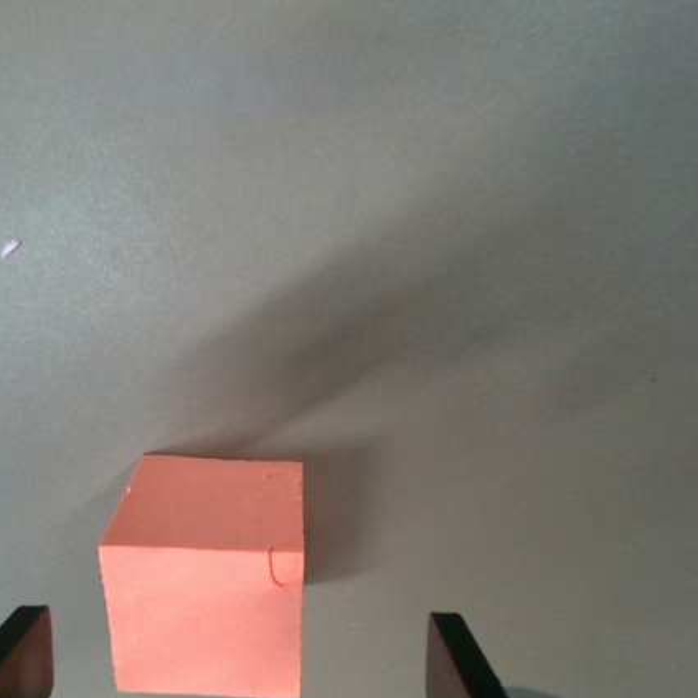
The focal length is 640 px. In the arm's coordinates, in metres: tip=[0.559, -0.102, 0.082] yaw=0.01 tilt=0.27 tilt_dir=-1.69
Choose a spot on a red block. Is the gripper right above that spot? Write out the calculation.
Red block: at (203, 540)
Going straight down, the gripper lands at: (250, 570)
Gap right in the picture ≈ -0.015 m
Gap up in the picture ≈ 0.008 m
Picture right, in the arm's axes = (cos(yaw), sin(yaw)) = (cos(0.01), sin(0.01)) = (1.000, 0.010)
Picture up, in the arm's axes = (-sin(yaw), cos(yaw)) = (-0.010, 1.000)
Move = gap right · picture right + gap up · picture up = -0.015 · (1.000, 0.010) + 0.008 · (-0.010, 1.000) = (-0.015, 0.008) m
New position = tip + move = (0.559, -0.102) + (-0.015, 0.008) = (0.544, -0.094) m
Length of the move = √((-0.015)² + 0.008²) = 0.017 m
Lined up (within 0.02 m)? 0.017 < 0.02, so yes
